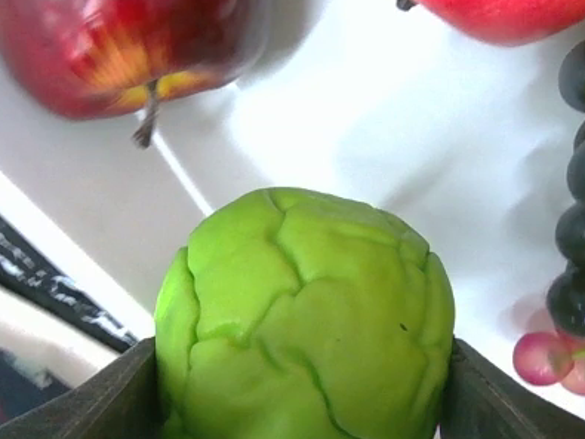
Query: Depth reading at the green round fruit at pixel (x=305, y=337)? No need to be exact. Spell it out.
Result: One hundred thirteen millimetres
Query: Depth reading at the white tray at pixel (x=335, y=129)? No need to be exact. Spell it out.
Result: Two hundred seven millimetres
Query: Depth reading at the spot at pixel (x=533, y=295)? No need to be exact. Spell it out.
Result: Two hundred eleven millimetres
Query: Depth reading at the spot at pixel (x=116, y=45)? No need to be exact. Spell it out.
Result: One hundred forty-one millimetres
Query: Depth reading at the spot at pixel (x=0, y=325)? No need to be exact. Spell it out.
Result: Two hundred ninety-seven millimetres
Query: Depth reading at the spot at pixel (x=485, y=5)? No need to be exact. Spell it out.
Result: One hundred fifteen millimetres
Query: I need to know if the spot at pixel (x=227, y=254) is closer than 300 millimetres to the camera. Reply YES or NO.
Result: YES
Query: What's the 3D distance the white tray at pixel (x=335, y=129) to the green round fruit at pixel (x=305, y=337)? No need to be exact. Spell it out.
Result: One hundred six millimetres
